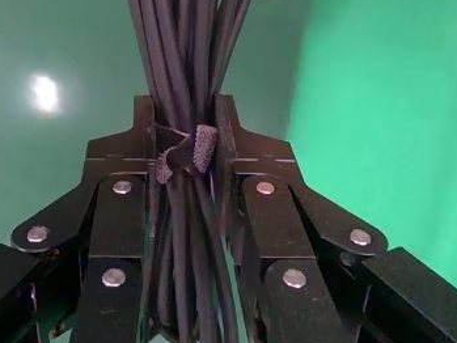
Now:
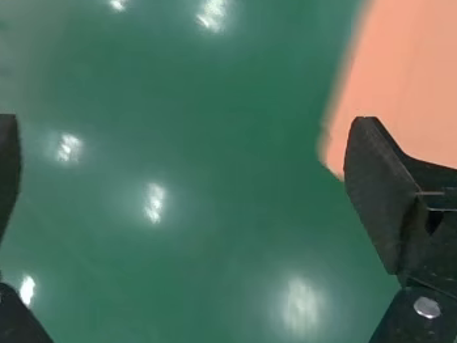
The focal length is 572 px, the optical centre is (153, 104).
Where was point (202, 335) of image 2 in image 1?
[77, 154]
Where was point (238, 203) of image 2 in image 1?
[89, 16]
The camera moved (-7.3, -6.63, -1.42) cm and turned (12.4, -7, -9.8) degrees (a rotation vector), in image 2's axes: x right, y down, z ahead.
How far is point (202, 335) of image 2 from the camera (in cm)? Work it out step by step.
Same point in image 1: (77, 154)
Lens distortion: small
With the camera's turn undone = (77, 154) rotated by (-12.4, 7, 9.8) degrees = (127, 273)
Parallax in x = 127 - 202 = -75 px
Pixels from centre = 127 - 153 = -26 px
Depth = (focal length * move right - pixels from centre * move ahead) / parallax = (572 * (-7.3) - (-26) * (-1.42)) / (-75) = (-4175.6 - 36.92) / (-75) = -4212.52 / (-75) = 56.2 cm
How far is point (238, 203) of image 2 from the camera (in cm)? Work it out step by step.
Same point in image 1: (89, 16)
Lens distortion: small
With the camera's turn undone = (89, 16) rotated by (-12.4, 7, 9.8) degrees = (165, 137)
Parallax in x = 165 - 238 = -73 px
Pixels from centre = 165 - 153 = 12 px
Depth = (focal length * move right - pixels from centre * move ahead) / parallax = (572 * (-7.3) - 12 * (-1.42)) / (-73) = (-4175.6 - (-17.04)) / (-73) = -4158.56 / (-73) = 57.0 cm
